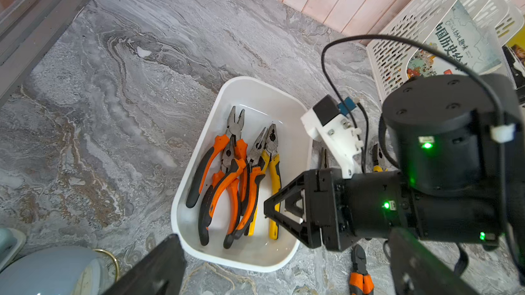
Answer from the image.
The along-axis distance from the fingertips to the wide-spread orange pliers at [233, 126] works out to 24.4 cm.
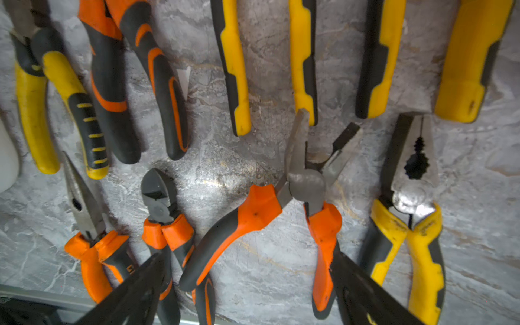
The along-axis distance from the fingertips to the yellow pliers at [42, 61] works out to 7.1 cm.
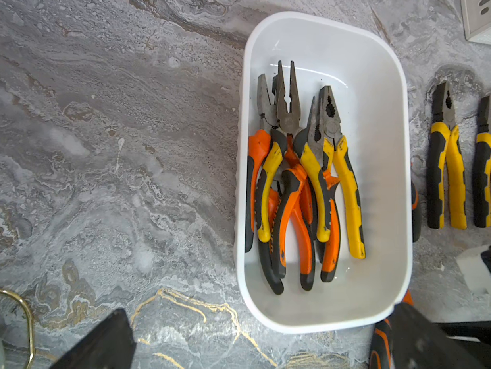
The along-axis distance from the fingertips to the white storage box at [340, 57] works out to 23.0 cm.
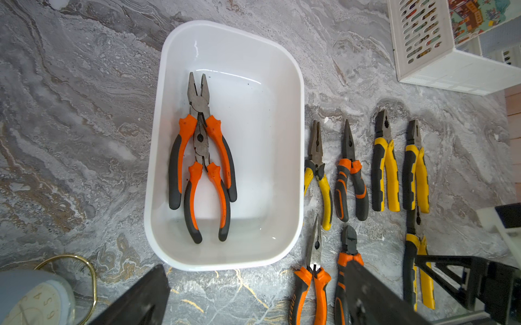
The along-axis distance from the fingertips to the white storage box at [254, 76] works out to 24.2 cm.
